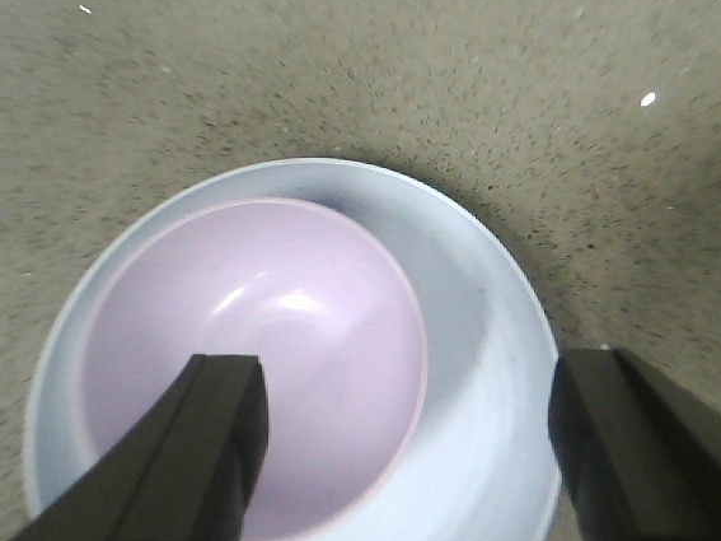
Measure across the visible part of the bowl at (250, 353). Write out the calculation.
Real span ≈ 13.1 cm
Edges: (110, 282), (410, 434)
Span in the image = √((410 − 110)² + (434 − 282)²) = 336 px
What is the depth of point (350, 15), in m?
0.368
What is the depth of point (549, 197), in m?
0.322
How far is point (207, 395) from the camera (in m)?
0.096
